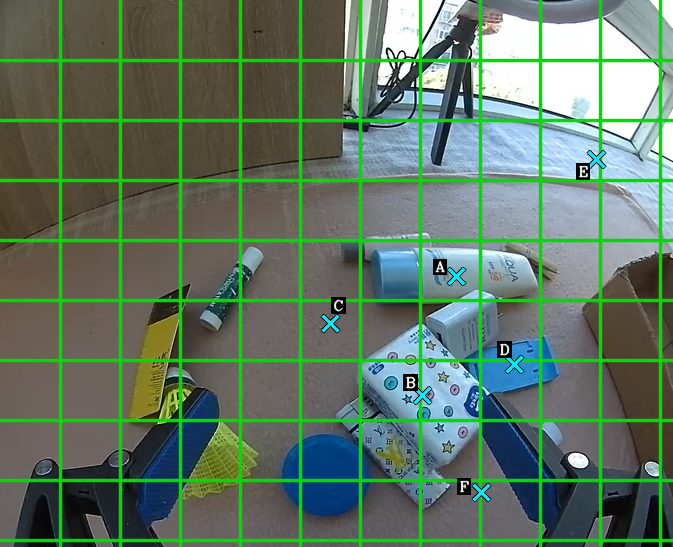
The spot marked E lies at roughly 46.2 cm from the camera.
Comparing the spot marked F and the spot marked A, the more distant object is the spot marked A.
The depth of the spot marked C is 22.1 cm.
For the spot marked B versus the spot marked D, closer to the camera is the spot marked B.
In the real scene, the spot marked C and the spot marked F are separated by 15.8 cm, point to point.
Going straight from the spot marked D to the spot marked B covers 9.3 cm.
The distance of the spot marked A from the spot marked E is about 57.8 cm.
